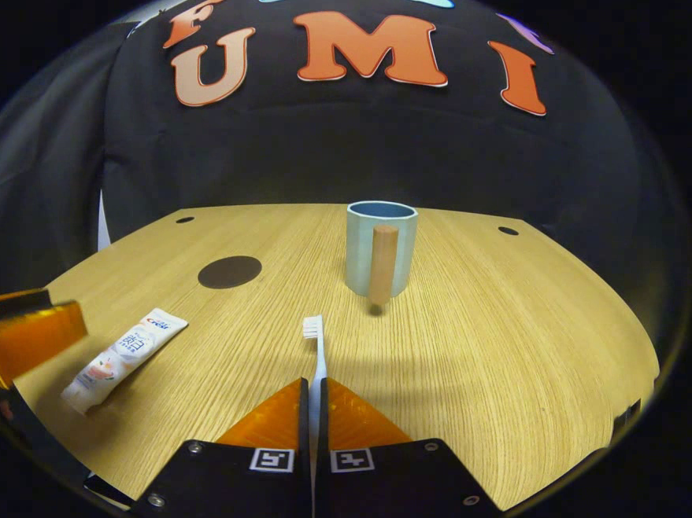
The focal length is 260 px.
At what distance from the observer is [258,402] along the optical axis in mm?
139

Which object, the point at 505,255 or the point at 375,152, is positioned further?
the point at 375,152

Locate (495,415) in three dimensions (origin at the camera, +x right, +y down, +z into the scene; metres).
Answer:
(0.116, 0.124, 0.124)

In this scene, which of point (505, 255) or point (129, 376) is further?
point (505, 255)

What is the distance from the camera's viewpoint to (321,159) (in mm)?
572

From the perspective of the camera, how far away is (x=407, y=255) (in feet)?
0.827

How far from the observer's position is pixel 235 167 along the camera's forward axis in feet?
1.946

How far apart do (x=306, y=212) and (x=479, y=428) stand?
1.805 feet

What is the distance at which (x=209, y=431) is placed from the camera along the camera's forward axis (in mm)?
108

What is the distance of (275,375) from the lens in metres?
0.165

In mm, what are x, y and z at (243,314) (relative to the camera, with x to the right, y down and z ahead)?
(-102, 62, 231)

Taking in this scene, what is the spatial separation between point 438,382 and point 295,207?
555 mm

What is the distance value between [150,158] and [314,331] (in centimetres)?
79.2

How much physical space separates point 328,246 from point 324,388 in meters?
0.290

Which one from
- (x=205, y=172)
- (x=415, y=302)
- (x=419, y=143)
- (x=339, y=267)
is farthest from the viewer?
(x=205, y=172)

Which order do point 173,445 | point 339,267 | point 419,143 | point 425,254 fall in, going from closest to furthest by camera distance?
point 173,445 → point 339,267 → point 425,254 → point 419,143

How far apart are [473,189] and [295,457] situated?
2.236 feet

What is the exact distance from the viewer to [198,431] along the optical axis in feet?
0.346

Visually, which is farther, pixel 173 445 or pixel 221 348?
pixel 221 348

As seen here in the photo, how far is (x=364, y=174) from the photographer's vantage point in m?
0.588

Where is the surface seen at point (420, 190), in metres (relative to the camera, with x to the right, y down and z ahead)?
(0.190, -0.196, 0.596)

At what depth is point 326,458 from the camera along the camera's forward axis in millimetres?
61

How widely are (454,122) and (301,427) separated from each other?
656 millimetres
